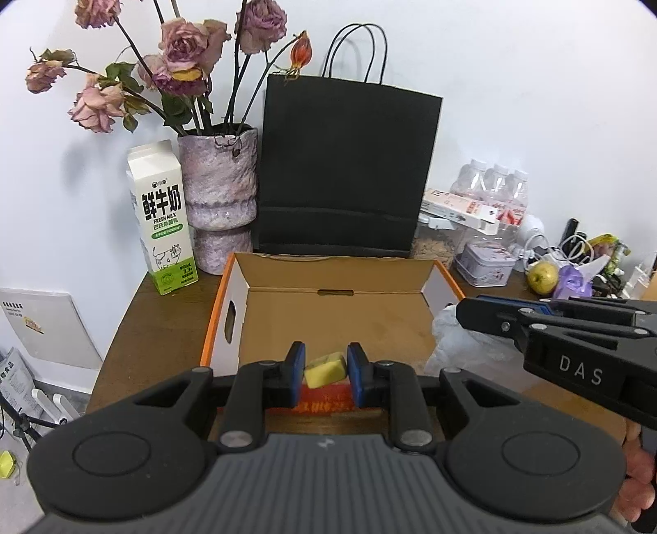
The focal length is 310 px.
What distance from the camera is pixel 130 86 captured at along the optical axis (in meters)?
0.301

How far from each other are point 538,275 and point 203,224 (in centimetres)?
64.9

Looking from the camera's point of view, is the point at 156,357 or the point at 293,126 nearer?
the point at 156,357

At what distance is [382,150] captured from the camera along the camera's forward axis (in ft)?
1.364

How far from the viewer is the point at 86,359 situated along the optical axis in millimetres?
756

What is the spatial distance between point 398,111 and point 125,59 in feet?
1.603

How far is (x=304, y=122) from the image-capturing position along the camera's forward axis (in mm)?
391

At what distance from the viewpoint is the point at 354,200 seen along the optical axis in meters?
0.461

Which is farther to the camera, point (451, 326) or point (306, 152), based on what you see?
point (306, 152)

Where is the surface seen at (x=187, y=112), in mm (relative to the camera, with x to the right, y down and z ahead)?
(-193, -224, 352)

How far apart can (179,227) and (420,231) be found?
0.396 meters

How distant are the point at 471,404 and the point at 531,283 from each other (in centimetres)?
63.8

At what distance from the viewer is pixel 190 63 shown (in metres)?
0.243

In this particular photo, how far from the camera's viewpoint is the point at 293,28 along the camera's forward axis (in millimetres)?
383

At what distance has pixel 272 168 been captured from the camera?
424 mm

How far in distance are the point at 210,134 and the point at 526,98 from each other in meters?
0.619

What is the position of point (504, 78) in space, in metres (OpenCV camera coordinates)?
(0.354, -0.391, 0.444)

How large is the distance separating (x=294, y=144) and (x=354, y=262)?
19.9 cm

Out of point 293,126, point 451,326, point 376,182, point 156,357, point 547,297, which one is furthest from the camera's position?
point 547,297

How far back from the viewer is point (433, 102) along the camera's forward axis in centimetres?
36.8

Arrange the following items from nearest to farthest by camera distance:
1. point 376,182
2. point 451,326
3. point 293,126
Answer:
1. point 451,326
2. point 293,126
3. point 376,182

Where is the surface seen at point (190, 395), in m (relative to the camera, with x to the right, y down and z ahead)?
(-0.038, 0.033, 0.074)
